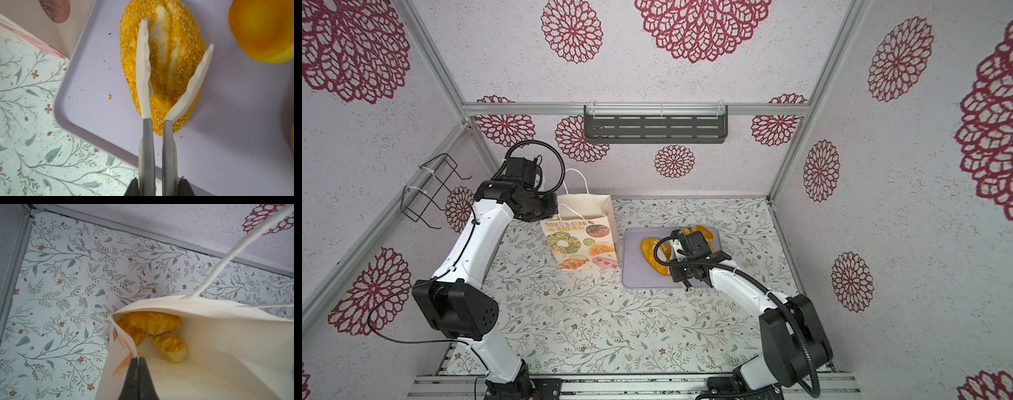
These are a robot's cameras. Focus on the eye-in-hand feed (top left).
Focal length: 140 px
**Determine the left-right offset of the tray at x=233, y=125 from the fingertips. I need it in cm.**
Right: 9.4 cm.

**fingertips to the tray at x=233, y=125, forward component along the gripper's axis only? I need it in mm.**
About 85 mm.

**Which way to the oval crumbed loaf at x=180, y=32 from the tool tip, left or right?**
Right.

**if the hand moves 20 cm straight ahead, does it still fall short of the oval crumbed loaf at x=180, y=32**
Nope.

